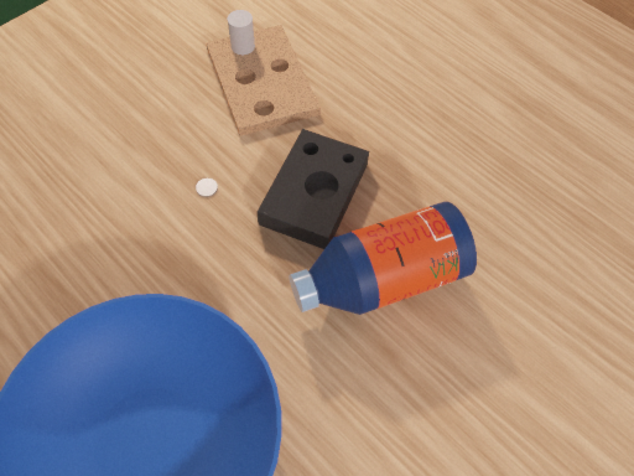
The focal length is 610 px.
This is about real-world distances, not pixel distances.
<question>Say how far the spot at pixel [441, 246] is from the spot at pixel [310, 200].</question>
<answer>12.3 centimeters</answer>
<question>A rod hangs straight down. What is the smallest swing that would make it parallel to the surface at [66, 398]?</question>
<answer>54 degrees</answer>
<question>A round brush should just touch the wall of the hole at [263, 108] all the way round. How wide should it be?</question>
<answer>1.9 centimeters</answer>
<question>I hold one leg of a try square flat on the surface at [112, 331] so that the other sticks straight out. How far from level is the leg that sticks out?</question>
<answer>40 degrees</answer>
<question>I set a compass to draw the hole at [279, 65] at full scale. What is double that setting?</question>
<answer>1.8 centimeters</answer>
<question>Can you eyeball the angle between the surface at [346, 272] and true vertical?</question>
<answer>52 degrees</answer>
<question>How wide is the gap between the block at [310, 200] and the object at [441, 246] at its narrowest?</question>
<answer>1.1 centimeters</answer>
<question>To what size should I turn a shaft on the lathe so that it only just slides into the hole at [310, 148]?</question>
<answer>1.4 centimeters</answer>
